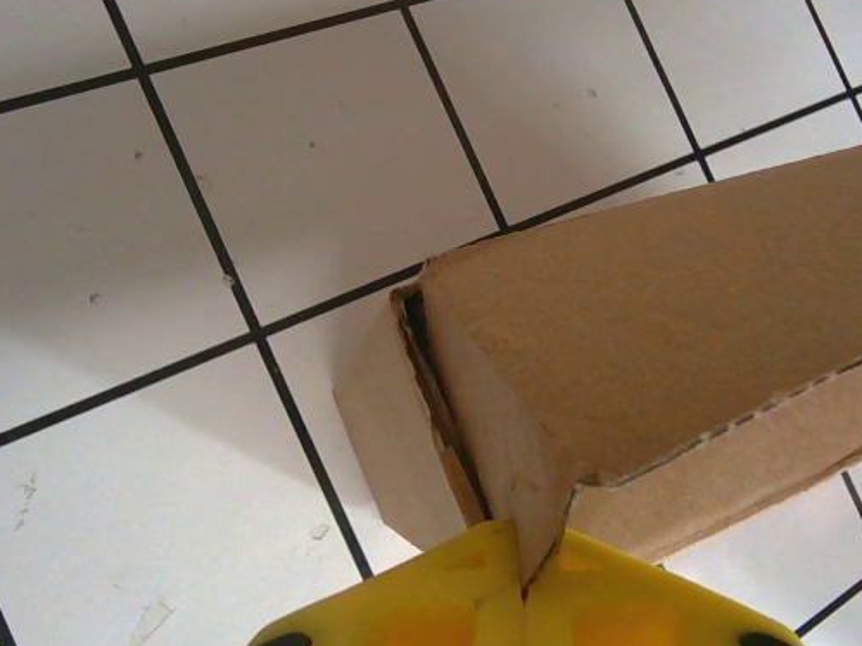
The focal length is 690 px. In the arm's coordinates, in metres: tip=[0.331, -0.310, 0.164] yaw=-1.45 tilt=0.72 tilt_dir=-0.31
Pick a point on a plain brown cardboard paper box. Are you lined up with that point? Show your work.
Plain brown cardboard paper box: at (570, 410)
Spot straight below the gripper: (363, 488)
Offset right in the picture: about -0.003 m
Offset up in the picture: about 0.019 m
Picture right, in the arm's axes = (cos(yaw), sin(yaw)) = (cos(-1.45), sin(-1.45)) = (0.121, -0.993)
Picture up, in the arm's axes = (-sin(yaw), cos(yaw)) = (0.993, 0.121)
Move = offset right * picture right + offset up * picture up = -0.003 * (0.121, -0.993) + 0.019 * (0.993, 0.121) = (0.019, 0.005) m
New position = tip + move = (0.331, -0.310) + (0.019, 0.005) = (0.350, -0.305) m
Length of the move = sqrt(0.019^2 + 0.005^2) = 0.01965 m
Lined up (within 0.02 m)? 0.01965 < 0.02, so yes
